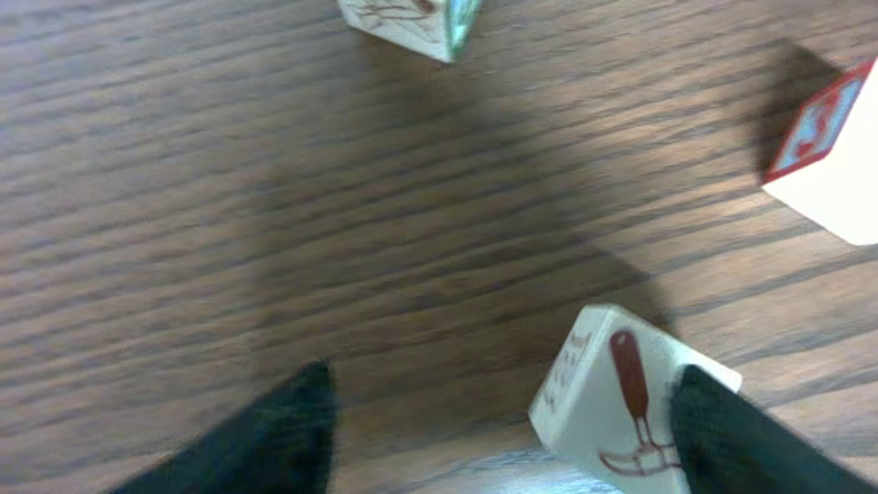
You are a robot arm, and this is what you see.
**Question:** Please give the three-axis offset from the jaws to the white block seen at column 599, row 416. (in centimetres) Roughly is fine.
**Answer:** 2 to the right / 1 down / 0 back

